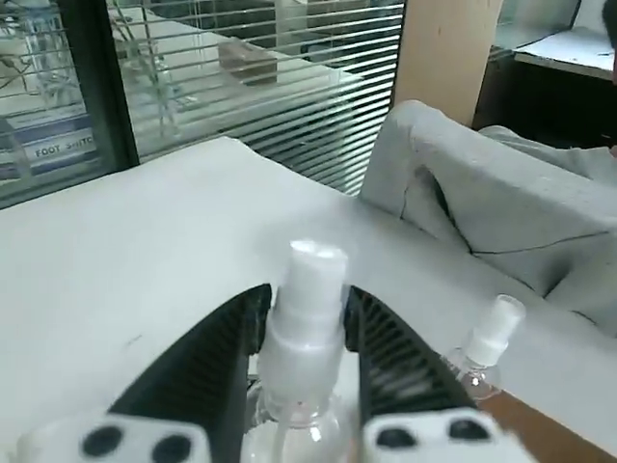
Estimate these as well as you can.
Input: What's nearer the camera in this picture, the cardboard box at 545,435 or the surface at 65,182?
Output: cardboard box at 545,435
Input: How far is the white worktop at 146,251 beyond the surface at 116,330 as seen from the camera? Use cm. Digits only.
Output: 8.7
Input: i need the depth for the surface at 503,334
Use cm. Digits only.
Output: 25.4
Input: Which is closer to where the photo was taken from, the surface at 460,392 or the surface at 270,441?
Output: surface at 460,392
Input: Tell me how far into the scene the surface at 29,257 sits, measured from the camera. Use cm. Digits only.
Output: 46.8
